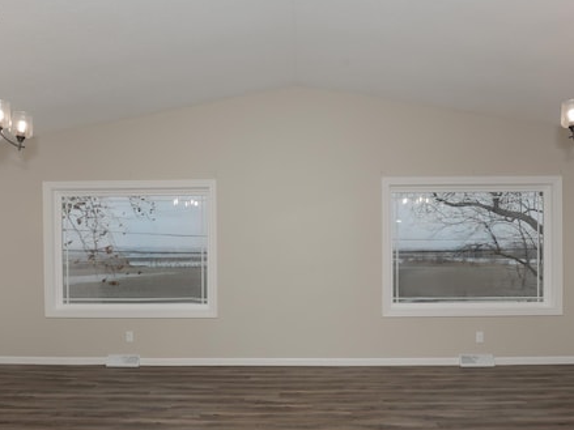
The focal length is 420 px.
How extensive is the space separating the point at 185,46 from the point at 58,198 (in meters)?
2.54

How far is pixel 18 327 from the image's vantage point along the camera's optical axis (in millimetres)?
4703

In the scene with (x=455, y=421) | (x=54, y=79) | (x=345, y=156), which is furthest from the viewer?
(x=345, y=156)

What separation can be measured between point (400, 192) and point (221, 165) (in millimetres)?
1992

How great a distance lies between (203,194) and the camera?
4.69 meters

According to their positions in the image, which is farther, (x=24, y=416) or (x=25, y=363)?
(x=25, y=363)

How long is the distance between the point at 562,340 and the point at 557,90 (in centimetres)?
258

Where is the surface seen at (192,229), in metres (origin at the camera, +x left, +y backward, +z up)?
(1.06, -4.78, -0.17)

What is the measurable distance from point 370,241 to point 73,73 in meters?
3.16

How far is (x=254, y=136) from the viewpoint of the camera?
4.58 m

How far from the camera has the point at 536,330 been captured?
429 cm

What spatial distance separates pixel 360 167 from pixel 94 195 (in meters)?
3.00

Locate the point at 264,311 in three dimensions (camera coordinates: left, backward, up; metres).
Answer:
(0.23, -4.47, -1.05)

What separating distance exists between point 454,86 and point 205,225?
2.94m

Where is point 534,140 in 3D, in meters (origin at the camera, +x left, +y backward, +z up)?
(-2.66, -4.37, 0.80)

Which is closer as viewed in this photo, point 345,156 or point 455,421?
point 455,421

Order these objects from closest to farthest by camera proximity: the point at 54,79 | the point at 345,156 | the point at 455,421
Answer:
1. the point at 455,421
2. the point at 54,79
3. the point at 345,156

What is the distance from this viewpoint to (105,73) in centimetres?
369

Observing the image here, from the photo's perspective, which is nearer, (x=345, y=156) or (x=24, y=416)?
(x=24, y=416)

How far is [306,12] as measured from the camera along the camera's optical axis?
119 inches

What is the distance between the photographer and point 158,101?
4405 mm

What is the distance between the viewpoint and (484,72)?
3.55 meters

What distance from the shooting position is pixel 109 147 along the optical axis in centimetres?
471
